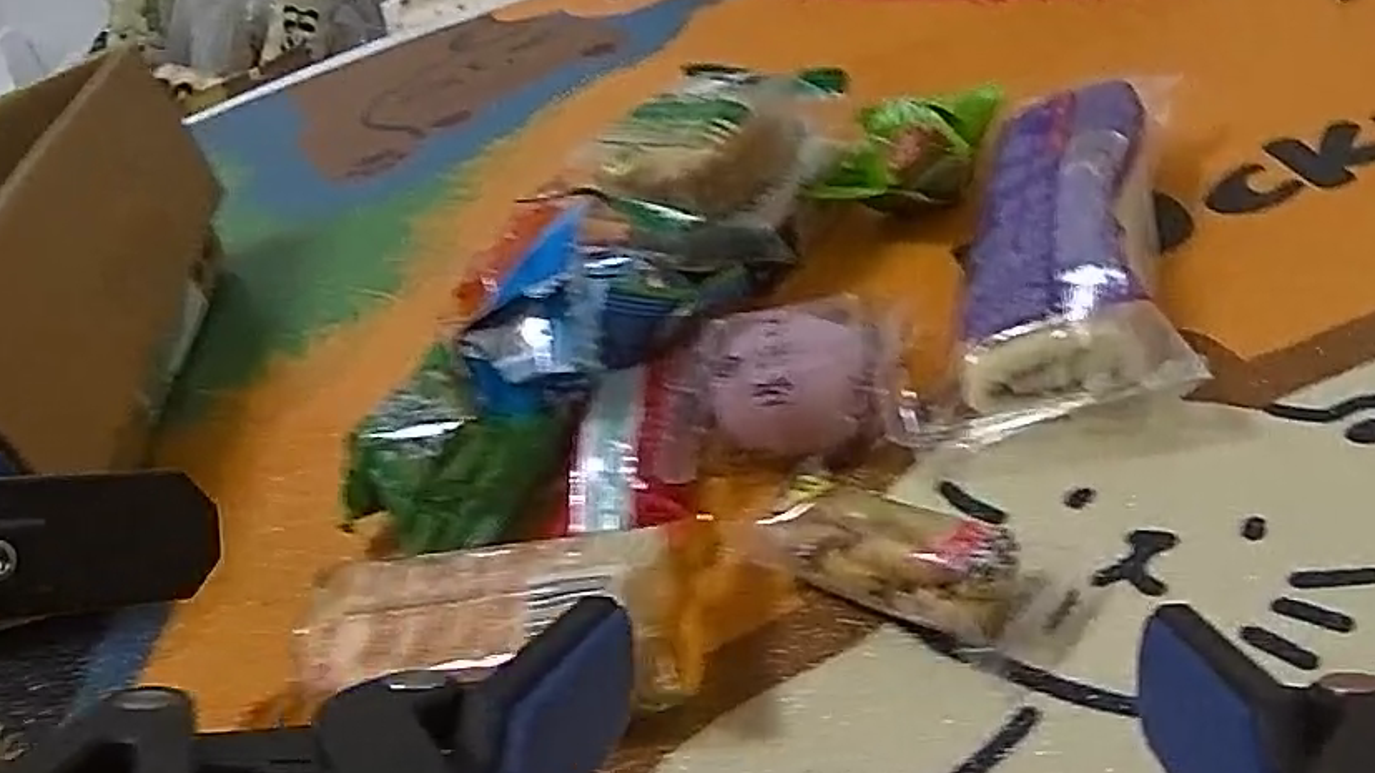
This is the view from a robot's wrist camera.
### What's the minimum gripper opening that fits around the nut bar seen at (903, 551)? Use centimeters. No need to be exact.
approx. 2 cm

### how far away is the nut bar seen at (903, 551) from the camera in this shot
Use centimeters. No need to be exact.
approx. 24 cm

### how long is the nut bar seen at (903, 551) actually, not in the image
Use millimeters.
approx. 64 mm

